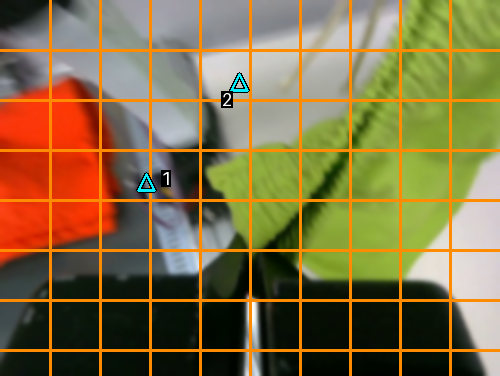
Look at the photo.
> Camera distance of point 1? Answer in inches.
19.8 inches
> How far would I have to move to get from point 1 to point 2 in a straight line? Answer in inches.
10.7 inches
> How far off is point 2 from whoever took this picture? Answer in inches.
23.9 inches
